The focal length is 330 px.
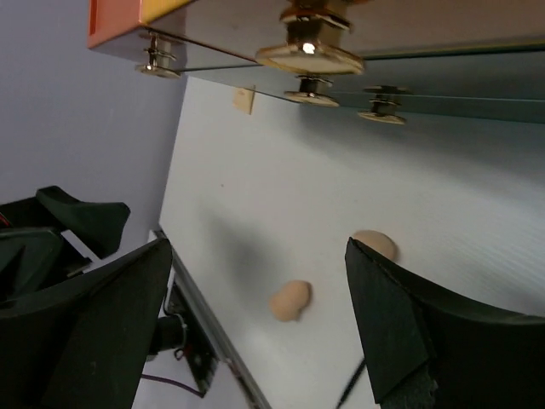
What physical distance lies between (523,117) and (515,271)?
10.4cm

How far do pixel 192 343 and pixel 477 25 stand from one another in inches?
25.91

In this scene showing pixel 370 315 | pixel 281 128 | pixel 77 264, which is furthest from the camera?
pixel 281 128

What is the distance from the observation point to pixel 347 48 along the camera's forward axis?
133 millimetres

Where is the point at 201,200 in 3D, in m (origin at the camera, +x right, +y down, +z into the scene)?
(-0.137, -0.017, 0.642)

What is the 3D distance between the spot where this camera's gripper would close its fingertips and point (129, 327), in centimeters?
6.3

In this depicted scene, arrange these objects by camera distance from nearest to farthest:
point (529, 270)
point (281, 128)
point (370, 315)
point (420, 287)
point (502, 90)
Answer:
point (420, 287), point (370, 315), point (502, 90), point (529, 270), point (281, 128)

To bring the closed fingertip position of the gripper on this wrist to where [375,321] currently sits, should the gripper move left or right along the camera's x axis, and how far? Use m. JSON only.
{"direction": "right", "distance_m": 0.040}

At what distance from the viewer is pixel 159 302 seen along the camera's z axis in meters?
0.135

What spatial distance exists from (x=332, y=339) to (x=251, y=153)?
283 millimetres

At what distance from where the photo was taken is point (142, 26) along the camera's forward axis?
0.162 meters

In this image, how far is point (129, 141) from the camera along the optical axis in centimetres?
74.1

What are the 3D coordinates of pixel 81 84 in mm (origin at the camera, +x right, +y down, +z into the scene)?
(-374, -243, 644)

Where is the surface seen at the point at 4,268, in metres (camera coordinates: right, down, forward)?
(-0.209, 0.046, 0.256)

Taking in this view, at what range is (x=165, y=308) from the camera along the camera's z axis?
0.729 metres

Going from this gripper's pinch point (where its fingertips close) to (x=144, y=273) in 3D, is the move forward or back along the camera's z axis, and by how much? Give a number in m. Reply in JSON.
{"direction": "back", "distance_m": 0.032}

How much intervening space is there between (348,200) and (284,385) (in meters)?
0.254

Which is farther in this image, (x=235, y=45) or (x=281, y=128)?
(x=281, y=128)

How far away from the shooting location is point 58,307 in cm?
7.3

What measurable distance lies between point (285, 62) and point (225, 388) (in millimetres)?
550

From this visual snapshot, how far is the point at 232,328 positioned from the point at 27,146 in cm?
53.1

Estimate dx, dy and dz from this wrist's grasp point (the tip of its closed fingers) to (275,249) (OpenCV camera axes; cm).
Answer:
(1.0, 3.7, 30.1)

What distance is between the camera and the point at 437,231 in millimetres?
274

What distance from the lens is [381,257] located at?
0.394 ft

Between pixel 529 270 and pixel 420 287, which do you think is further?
pixel 529 270

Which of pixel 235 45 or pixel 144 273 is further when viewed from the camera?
pixel 235 45

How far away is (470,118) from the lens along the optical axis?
10.05 inches
